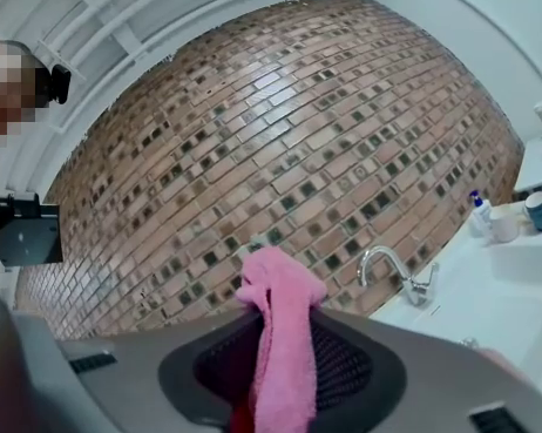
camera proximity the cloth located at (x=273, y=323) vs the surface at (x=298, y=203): cloth located at (x=273, y=323)
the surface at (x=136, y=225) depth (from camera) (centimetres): 65.6
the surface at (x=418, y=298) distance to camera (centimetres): 41.9
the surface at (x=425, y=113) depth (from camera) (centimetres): 56.2
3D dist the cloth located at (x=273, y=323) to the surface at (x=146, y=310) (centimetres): 80.2
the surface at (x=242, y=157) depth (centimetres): 62.2
